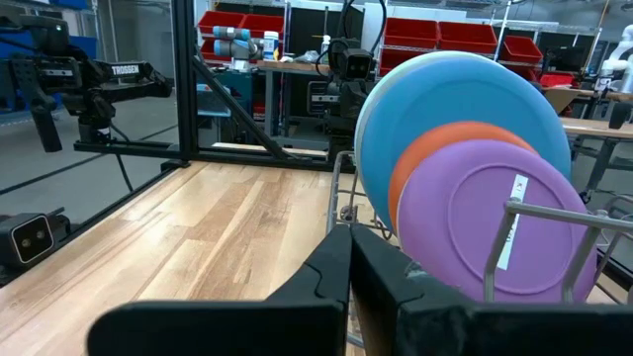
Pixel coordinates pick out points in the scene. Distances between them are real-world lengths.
### What is the distance between pixel (171, 279) and pixel (20, 290), measured point to point?
Around 14.5 centimeters.

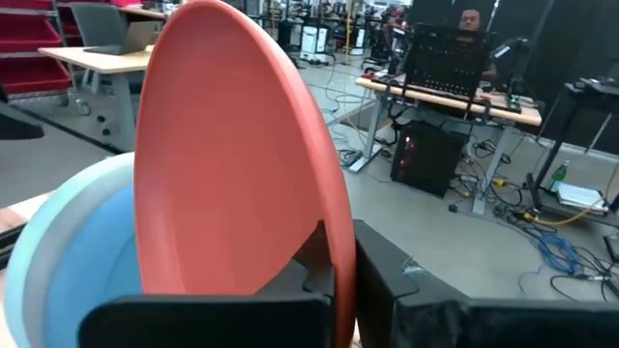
### What is the distance between pixel (475, 39) and pixel (96, 23), measured point to point?
Around 260.8 centimeters.

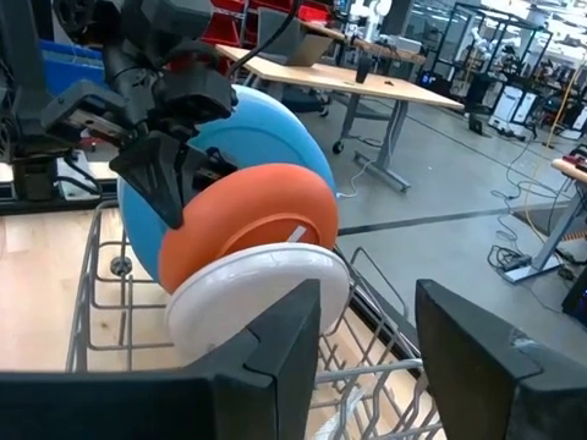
### What is the distance between pixel (193, 122) and pixel (504, 374), measured point to point?
Around 37.9 centimeters.

